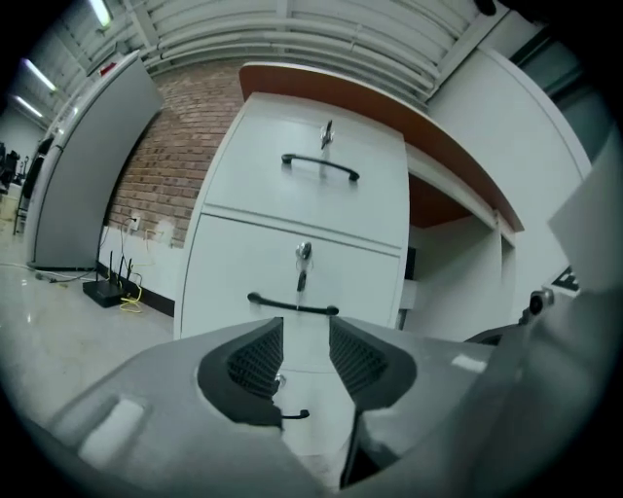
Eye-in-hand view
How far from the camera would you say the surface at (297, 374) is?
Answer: 16.9cm or so.
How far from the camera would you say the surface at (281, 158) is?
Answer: 18.5cm or so.
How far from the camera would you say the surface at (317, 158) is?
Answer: 20.2cm or so.
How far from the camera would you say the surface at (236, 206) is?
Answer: 18.0cm or so.
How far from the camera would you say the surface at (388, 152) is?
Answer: 22.5cm or so.
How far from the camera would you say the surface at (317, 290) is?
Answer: 18.5cm or so.
